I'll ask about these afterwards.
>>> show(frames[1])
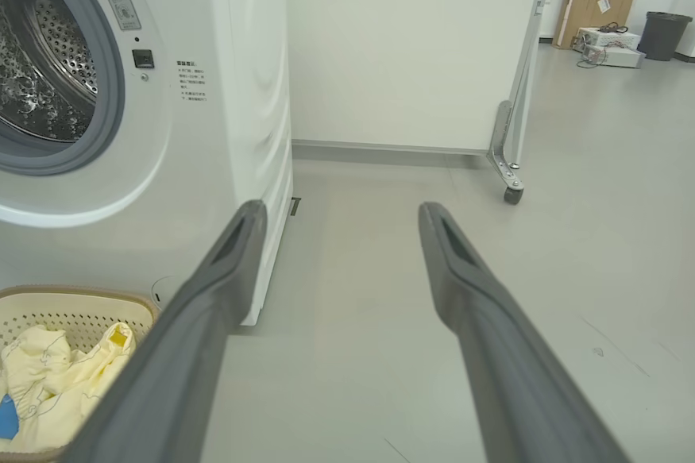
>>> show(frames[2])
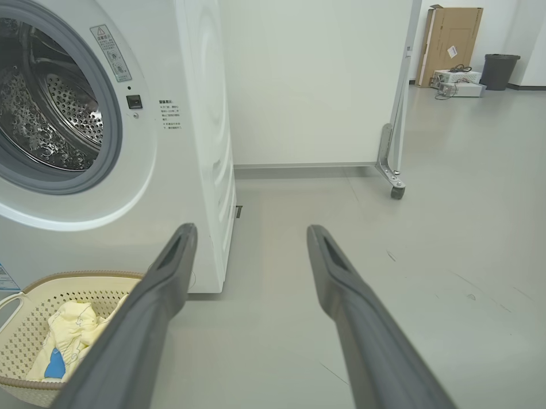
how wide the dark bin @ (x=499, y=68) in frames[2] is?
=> Just about 0.8 feet.
